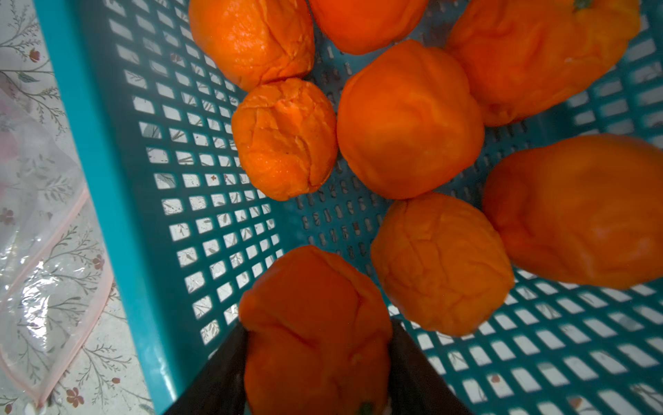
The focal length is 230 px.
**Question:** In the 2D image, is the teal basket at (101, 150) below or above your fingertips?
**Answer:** In the 2D image, the teal basket at (101, 150) is above the fingertips.

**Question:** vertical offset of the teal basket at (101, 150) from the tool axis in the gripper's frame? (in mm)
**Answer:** You'd move 67 millimetres up.

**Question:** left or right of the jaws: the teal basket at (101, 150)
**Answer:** Looks like left.

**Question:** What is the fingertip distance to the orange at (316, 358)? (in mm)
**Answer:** roughly 27 millimetres

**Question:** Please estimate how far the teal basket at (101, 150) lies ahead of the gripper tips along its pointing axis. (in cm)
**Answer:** Approx. 1.9 centimetres.

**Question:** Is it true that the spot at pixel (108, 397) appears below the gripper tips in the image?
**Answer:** Yes.

